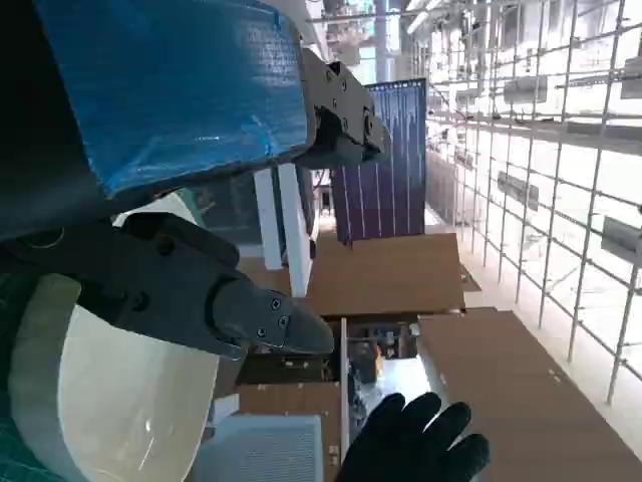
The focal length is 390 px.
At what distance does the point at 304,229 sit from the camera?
1.59 meters

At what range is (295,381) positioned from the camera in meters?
3.14

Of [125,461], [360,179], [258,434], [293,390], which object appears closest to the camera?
[125,461]

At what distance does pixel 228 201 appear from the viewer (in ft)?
5.72

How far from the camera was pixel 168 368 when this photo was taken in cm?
41.2

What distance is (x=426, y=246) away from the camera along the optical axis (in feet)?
15.49

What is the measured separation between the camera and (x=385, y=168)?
153.9 cm

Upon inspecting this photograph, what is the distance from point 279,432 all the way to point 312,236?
841 mm

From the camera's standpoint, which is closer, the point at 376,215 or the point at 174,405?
the point at 174,405

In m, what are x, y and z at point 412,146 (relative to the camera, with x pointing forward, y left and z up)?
(1.498, -0.355, 0.371)

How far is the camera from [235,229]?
70.19 inches

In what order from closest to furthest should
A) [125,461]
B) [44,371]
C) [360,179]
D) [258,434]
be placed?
[44,371]
[125,461]
[258,434]
[360,179]

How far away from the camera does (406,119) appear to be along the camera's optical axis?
1.46 metres

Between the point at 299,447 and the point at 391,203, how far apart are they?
3.109 feet

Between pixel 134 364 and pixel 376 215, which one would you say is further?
pixel 376 215

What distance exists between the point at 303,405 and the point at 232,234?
1.63 m

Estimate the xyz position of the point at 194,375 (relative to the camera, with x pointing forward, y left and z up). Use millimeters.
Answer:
(423, 136, -142)

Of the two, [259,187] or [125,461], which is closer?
[125,461]

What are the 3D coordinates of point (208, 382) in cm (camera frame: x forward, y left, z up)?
(42.4, 12.0, -15.0)

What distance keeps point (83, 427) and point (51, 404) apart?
9.4cm

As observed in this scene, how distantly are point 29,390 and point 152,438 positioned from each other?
19.1 cm

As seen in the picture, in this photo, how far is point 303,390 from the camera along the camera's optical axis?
297.0 centimetres

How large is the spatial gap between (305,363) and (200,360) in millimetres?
3025
